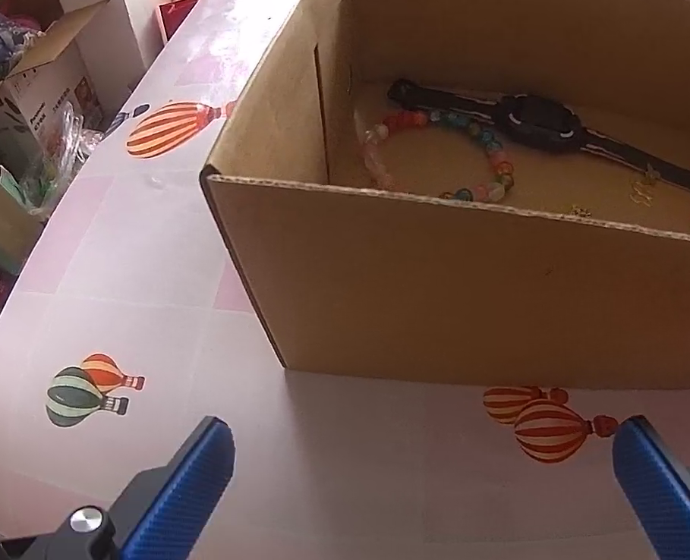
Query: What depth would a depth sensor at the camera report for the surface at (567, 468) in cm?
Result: 15.8 cm
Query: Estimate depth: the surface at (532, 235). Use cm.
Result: 9.4 cm
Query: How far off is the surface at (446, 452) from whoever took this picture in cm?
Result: 16.7 cm
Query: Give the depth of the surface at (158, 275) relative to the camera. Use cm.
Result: 22.2 cm
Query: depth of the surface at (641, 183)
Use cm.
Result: 24.0 cm
